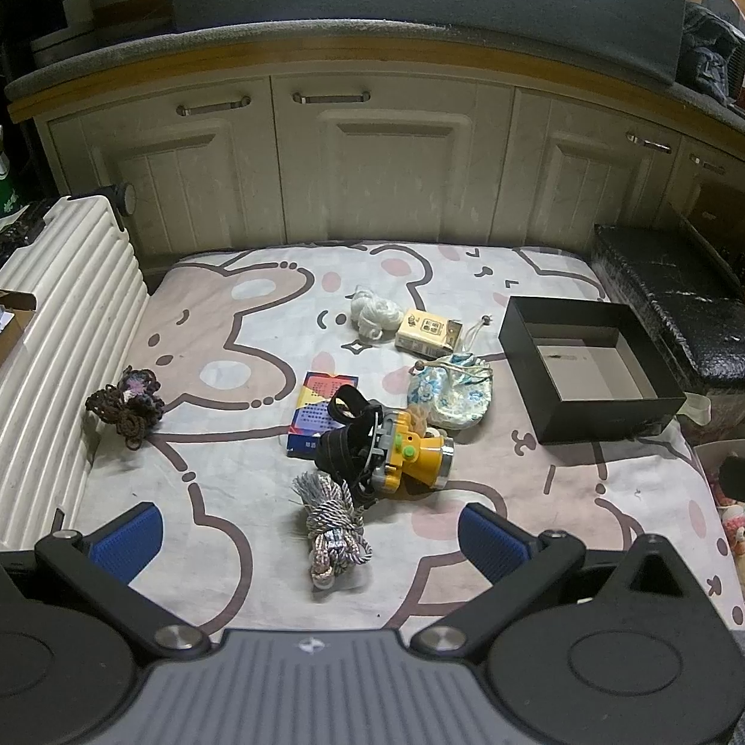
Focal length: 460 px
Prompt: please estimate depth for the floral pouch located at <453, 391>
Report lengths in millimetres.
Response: I'd estimate 471 mm.

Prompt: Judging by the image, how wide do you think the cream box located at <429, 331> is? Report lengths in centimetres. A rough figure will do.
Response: Maybe 7 cm.

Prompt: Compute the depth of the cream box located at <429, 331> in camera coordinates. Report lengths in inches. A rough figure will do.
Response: I'd estimate 21 in.

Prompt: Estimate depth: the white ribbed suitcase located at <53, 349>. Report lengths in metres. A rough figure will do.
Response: I'd say 0.41 m.

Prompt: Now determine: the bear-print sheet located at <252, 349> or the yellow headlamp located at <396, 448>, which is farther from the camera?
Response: My answer is the bear-print sheet.

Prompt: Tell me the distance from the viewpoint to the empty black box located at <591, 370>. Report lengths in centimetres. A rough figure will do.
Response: Looks like 50 cm.

